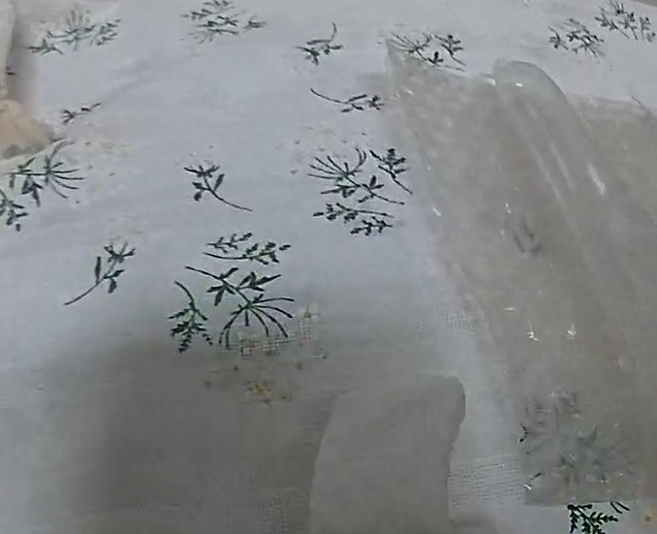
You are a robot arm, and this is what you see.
[request] Tell me whether the crumpled tissue at column 388, row 518 is closer to the camera than point column 92, row 162.
[reply] Yes
[request] How far does the crumpled tissue at column 388, row 518 sit from point column 308, row 317?
[reply] They're about 0.063m apart.
[request] What's the distance between point column 502, row 506 and point column 528, row 15?
[reply] roughly 0.283m
[request] I need the actual distance from point column 92, row 162 to point column 397, row 223, not the on-screen one.
[reply] It's about 0.116m.
